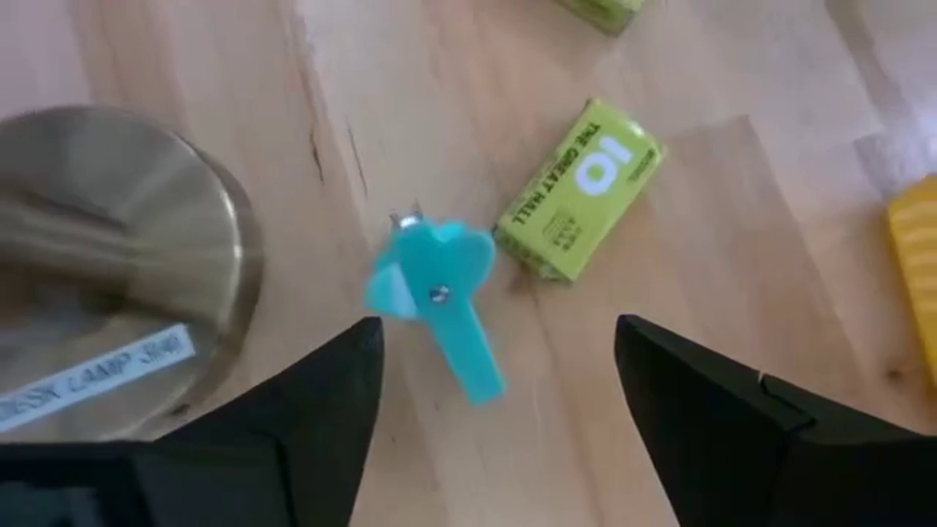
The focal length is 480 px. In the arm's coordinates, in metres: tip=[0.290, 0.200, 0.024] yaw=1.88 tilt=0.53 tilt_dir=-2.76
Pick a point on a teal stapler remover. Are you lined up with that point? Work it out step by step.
Teal stapler remover: pixel (441, 299)
Spot straight below the gripper: (506, 342)
Offset right in the image ≈ -0.017 m
Offset up in the image ≈ 0.010 m
Image right, in the arm's axes = (cos(yaw), sin(yaw)) = (cos(1.88), sin(1.88)) = (-0.304, 0.953)
Image up, in the arm's axes = (-sin(yaw), cos(yaw)) = (-0.953, -0.304)
Move = offset right * image right + offset up * image up = -0.017 * (-0.304, 0.953) + 0.010 * (-0.953, -0.304) = (-0.004, -0.019) m
Target = tip + move = (0.290, 0.200) + (-0.004, -0.019) = (0.286, 0.181) m
Length of the move = sqrt((-0.004)^2 + (-0.019)^2) = 0.019 m
Lined up (within 0.02 m)? 0.019 < 0.02, so yes
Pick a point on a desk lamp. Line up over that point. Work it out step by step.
Desk lamp: pixel (110, 264)
Spot straight below the gripper: (506, 342)
Offset right in the image ≈ -0.103 m
Offset up in the image ≈ 0.019 m
Image right, in the arm's axes = (cos(yaw), sin(yaw)) = (cos(1.88), sin(1.88)) = (-0.304, 0.953)
Image up, in the arm's axes = (-sin(yaw), cos(yaw)) = (-0.953, -0.304)
Move = offset right * image right + offset up * image up = -0.103 * (-0.304, 0.953) + 0.019 * (-0.953, -0.304) = (0.013, -0.104) m
Target = tip + move = (0.290, 0.200) + (0.013, -0.104) = (0.303, 0.096) m
Length of the move = sqrt(0.013^2 + (-0.104)^2) = 0.105 m
Lined up already (within 0.02 m)? 0.105 >= 0.02, so no
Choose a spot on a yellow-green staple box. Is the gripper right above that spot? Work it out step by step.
Yellow-green staple box: pixel (579, 192)
Spot straight below the gripper: (506, 342)
Offset right in the image ≈ 0.021 m
Offset up in the image ≈ 0.043 m
Image right, in the arm's axes = (cos(yaw), sin(yaw)) = (cos(1.88), sin(1.88)) = (-0.304, 0.953)
Image up, in the arm's axes = (-sin(yaw), cos(yaw)) = (-0.953, -0.304)
Move = offset right * image right + offset up * image up = 0.021 * (-0.304, 0.953) + 0.043 * (-0.953, -0.304) = (-0.047, 0.007) m
Target = tip + move = (0.290, 0.200) + (-0.047, 0.007) = (0.243, 0.207) m
Length of the move = sqrt((-0.047)^2 + 0.007^2) = 0.048 m
Lined up (within 0.02 m)? 0.048 >= 0.02, so no
